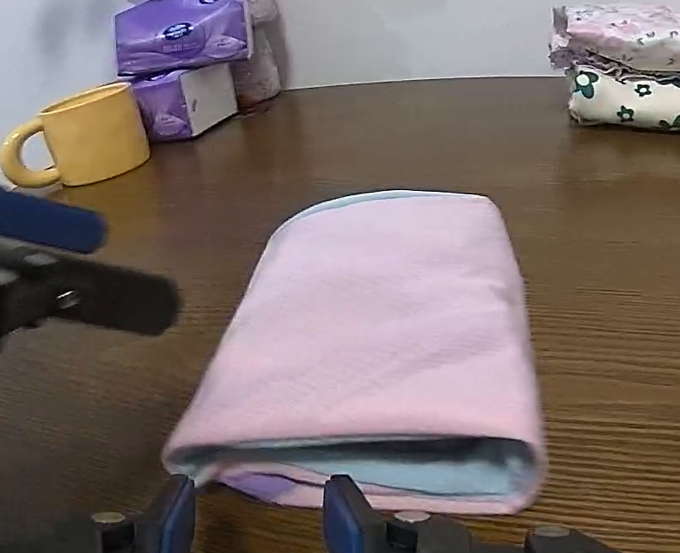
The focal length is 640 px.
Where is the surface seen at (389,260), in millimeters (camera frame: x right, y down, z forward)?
(19, -6, 246)

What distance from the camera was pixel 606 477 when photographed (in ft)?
0.602

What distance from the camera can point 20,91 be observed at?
0.979m

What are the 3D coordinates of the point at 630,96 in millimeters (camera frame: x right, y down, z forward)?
(236, -147, 468)

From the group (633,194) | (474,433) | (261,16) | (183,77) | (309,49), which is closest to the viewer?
(474,433)

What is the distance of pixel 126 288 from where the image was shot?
0.620ft

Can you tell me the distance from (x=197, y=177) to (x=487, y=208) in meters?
0.302

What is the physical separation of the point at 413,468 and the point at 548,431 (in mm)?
53

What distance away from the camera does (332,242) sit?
26.3 cm

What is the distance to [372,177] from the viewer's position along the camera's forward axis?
17.75 inches

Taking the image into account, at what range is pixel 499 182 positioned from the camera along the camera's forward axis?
41.5cm

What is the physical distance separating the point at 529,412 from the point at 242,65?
2.085 ft

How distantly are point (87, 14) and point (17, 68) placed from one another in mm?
190

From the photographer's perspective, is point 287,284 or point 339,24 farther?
point 339,24

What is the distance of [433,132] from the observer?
53.1 cm

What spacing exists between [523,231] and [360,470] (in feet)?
0.648

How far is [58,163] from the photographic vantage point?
0.566 meters

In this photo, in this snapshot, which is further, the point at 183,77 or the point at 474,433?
the point at 183,77

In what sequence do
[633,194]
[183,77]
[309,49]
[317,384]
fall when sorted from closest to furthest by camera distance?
1. [317,384]
2. [633,194]
3. [183,77]
4. [309,49]

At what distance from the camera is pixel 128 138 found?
571 millimetres

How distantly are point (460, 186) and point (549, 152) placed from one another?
0.095 metres

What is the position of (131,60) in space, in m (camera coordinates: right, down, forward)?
(-0.205, -0.222, 0.602)

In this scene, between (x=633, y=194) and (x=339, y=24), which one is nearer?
(x=633, y=194)
